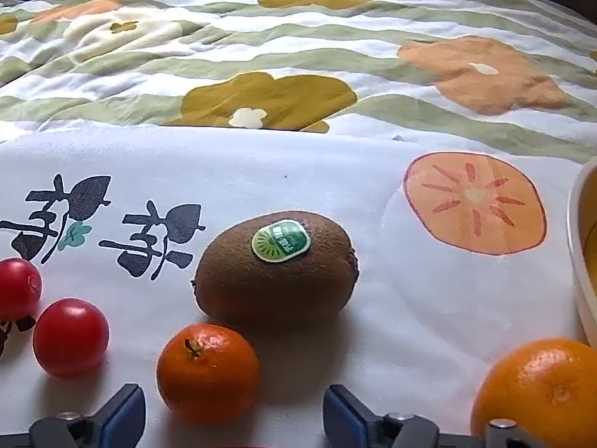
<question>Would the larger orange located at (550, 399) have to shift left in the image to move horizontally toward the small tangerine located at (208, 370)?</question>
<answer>Yes.</answer>
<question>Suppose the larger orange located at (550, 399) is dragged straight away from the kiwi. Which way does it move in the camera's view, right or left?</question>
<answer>Right.</answer>
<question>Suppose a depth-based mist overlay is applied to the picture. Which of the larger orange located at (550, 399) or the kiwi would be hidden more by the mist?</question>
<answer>The kiwi.</answer>
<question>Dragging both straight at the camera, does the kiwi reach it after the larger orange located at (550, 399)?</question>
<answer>Yes.</answer>
